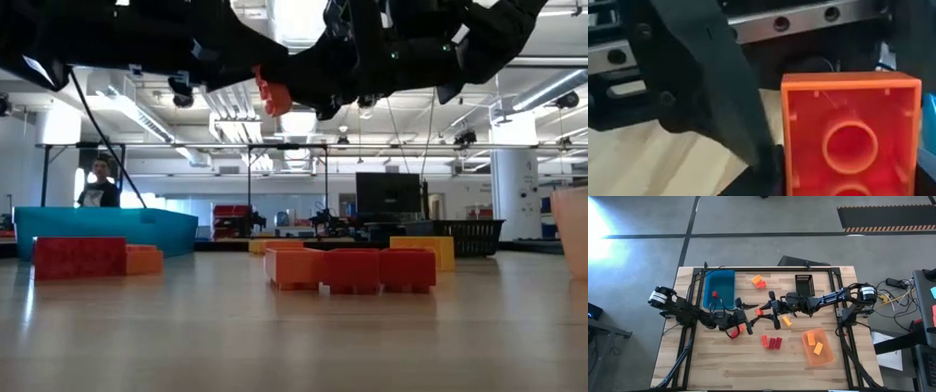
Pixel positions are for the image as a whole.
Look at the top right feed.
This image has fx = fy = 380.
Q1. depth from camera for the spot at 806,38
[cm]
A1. 15.6 cm

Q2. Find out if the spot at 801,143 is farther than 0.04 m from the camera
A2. yes

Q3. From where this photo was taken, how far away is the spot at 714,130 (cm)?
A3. 11.7 cm

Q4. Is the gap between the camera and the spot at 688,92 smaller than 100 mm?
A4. no

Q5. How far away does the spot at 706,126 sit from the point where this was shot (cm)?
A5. 12.5 cm

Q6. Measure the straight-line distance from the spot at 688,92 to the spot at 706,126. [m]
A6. 0.020 m

